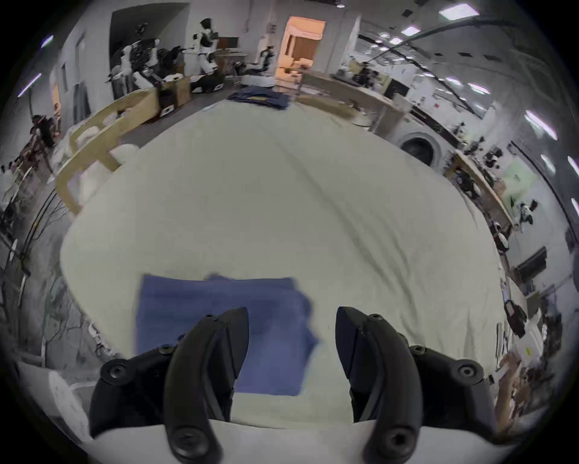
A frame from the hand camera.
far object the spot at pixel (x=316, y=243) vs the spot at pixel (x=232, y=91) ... spot at pixel (x=232, y=91)
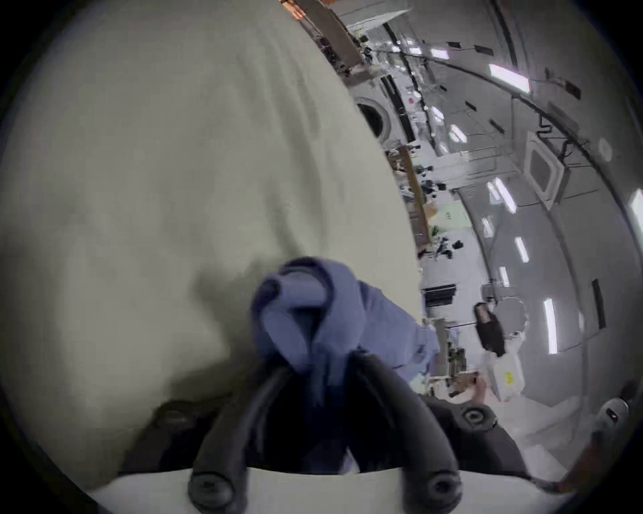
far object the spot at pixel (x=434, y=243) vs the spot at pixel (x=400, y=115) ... spot at pixel (x=434, y=243)
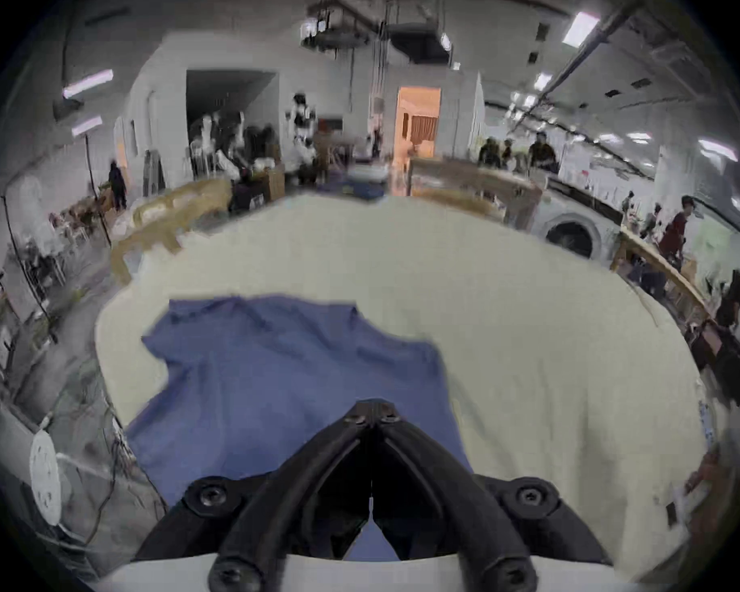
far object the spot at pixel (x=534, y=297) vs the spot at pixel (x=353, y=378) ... spot at pixel (x=534, y=297)
